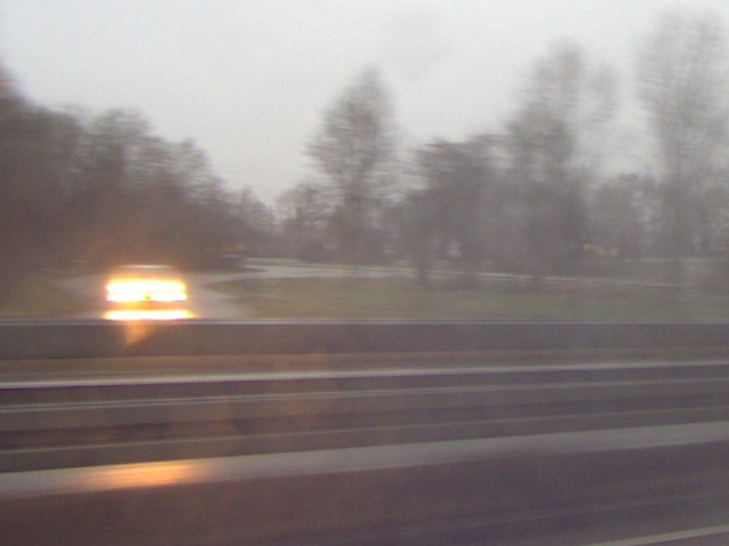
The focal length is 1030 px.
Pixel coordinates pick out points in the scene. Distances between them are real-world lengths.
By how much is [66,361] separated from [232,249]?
67.7 m

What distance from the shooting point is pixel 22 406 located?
5708mm

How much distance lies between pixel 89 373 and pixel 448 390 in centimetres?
217

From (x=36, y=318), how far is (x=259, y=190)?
2672 inches

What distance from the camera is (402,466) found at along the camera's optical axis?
6.90 metres

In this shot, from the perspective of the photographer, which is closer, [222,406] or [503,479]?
[222,406]

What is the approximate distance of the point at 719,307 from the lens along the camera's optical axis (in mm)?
7841

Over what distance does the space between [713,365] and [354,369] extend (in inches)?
130

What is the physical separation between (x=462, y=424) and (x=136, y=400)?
6.57 ft

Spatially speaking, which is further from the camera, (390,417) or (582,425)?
(582,425)

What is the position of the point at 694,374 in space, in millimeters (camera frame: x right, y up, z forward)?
(2600, -769, 7894)

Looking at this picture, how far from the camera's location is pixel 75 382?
618cm

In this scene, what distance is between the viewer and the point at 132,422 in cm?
567

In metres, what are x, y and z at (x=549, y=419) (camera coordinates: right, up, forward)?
(1.25, -0.95, 6.85)

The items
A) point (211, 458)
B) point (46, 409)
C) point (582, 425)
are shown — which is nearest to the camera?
point (46, 409)

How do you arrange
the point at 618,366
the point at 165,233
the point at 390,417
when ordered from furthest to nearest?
1. the point at 165,233
2. the point at 618,366
3. the point at 390,417

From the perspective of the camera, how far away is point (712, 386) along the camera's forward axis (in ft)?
24.6

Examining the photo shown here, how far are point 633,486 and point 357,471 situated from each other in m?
1.91

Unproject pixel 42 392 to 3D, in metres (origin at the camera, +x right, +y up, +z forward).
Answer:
(-1.86, -0.67, 6.15)

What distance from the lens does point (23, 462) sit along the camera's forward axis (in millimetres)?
5378

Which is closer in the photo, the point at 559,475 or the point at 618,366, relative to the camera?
the point at 559,475

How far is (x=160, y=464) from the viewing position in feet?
18.9

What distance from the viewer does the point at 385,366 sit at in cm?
700
